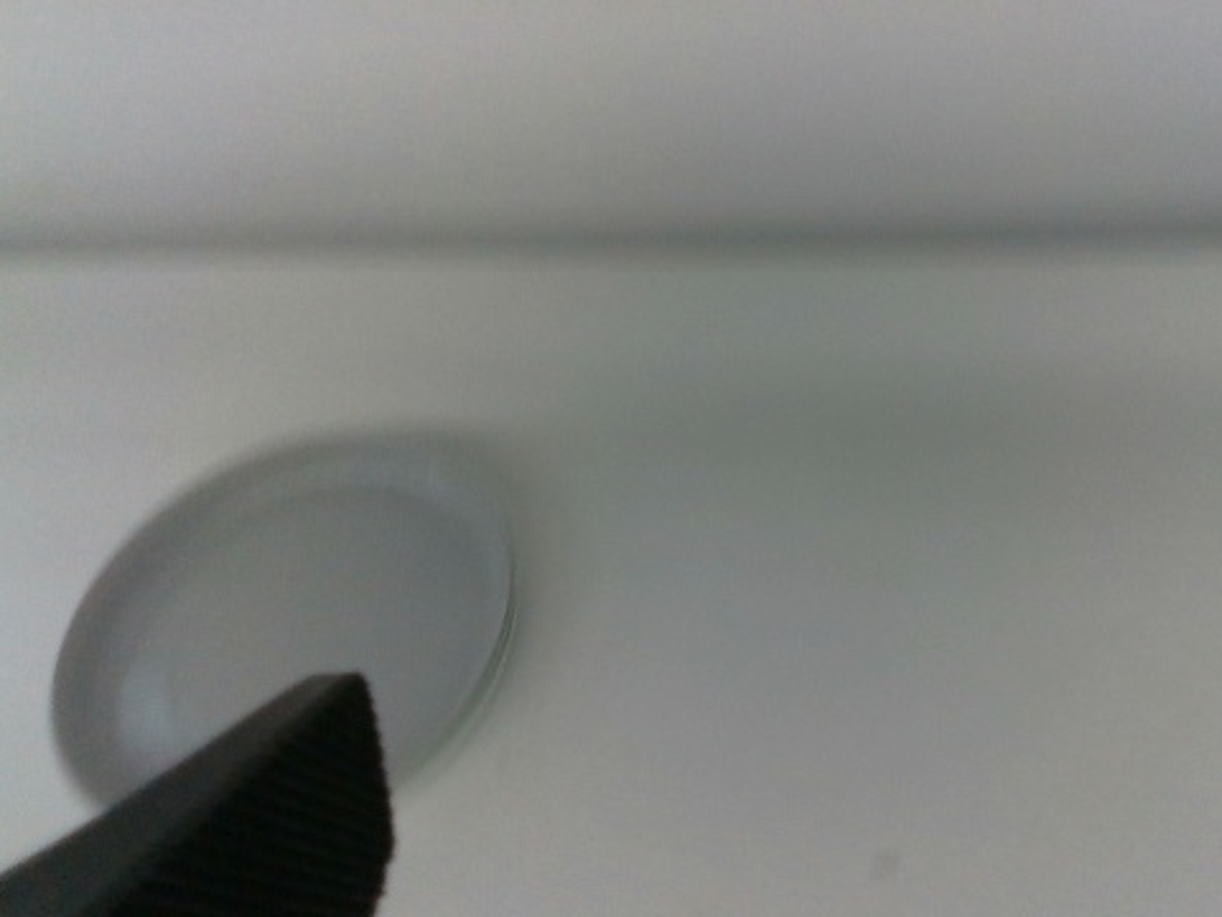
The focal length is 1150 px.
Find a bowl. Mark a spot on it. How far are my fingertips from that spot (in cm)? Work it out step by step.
Where the fingertips would meet: at (838, 775), depth ≈ 11.9 cm
Bowl: at (273, 625), depth ≈ 49.9 cm
Forward = object depth - fingertip depth = 49.9 - 11.9 = 38.0 cm
Right of the fingertips ≈ -22.1 cm
Down from the fingertips ≈ 3.7 cm
Total distance = √(forward² + right² + down²) = √(38.0² + (-22.1)² + 3.7²) = 44.1 cm
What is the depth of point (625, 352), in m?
0.603
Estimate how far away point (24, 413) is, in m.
0.602
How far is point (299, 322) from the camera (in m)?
0.637
